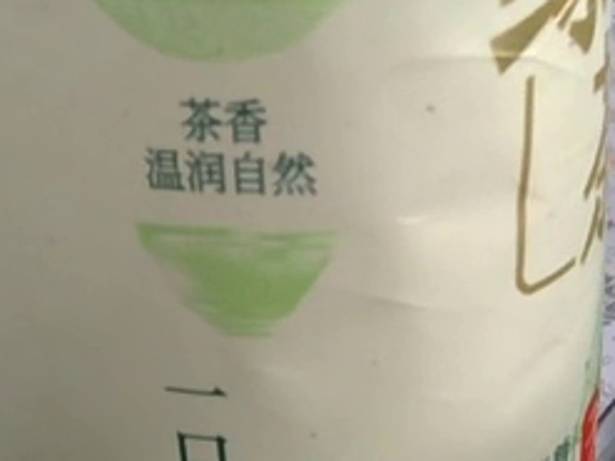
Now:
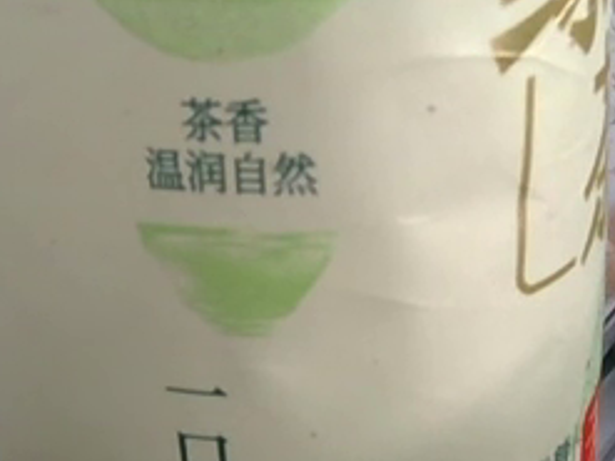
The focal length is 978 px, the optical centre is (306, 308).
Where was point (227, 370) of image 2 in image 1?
moved
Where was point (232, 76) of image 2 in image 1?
moved
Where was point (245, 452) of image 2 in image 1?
moved
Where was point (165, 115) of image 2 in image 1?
moved
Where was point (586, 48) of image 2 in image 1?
on the gripper
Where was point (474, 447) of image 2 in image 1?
moved
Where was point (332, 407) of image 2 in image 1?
moved
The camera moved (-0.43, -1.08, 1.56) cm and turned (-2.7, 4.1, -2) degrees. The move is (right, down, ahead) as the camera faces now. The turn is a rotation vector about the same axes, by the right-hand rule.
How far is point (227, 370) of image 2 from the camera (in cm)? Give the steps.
In image 1: it moved, so can't triangulate
Depth ≈ 6.4 cm
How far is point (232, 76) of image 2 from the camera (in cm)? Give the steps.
In image 1: it moved, so can't triangulate
Depth ≈ 5.6 cm
